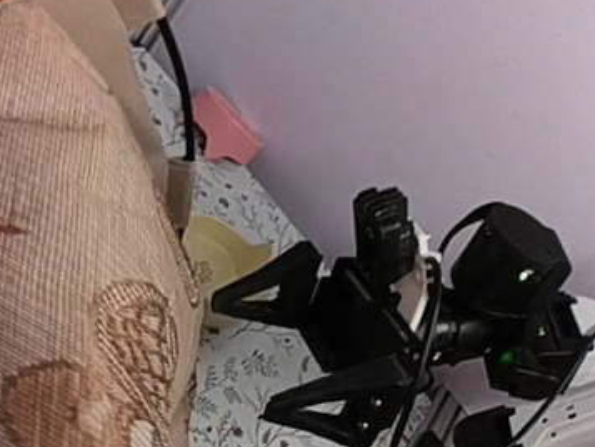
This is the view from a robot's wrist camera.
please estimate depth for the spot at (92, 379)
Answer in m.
It's roughly 0.151m from the lens.
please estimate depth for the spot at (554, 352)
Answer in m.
It's roughly 0.393m from the lens.
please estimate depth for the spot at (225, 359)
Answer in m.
It's roughly 0.558m from the lens.
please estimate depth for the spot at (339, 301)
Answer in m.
It's roughly 0.387m from the lens.
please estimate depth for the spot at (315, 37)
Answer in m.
It's roughly 0.785m from the lens.
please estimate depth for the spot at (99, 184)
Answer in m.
It's roughly 0.192m from the lens.
